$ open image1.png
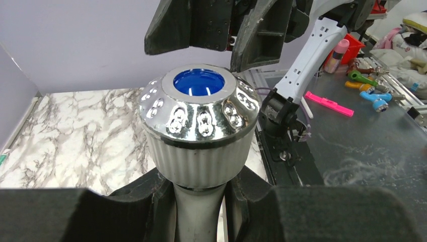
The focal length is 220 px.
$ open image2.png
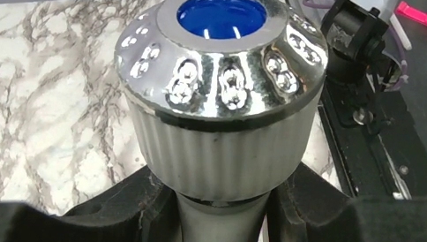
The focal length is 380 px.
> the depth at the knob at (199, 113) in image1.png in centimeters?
Its depth is about 5.6 cm.
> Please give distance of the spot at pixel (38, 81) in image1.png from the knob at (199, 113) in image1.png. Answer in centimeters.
I get 96.2 cm.
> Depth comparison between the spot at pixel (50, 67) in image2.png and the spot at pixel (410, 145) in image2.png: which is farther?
The spot at pixel (50, 67) in image2.png, it's more distant.
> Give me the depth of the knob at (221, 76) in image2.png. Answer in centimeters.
Depth: 5.6 cm.
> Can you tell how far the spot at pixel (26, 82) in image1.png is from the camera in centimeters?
Its depth is about 74.4 cm.
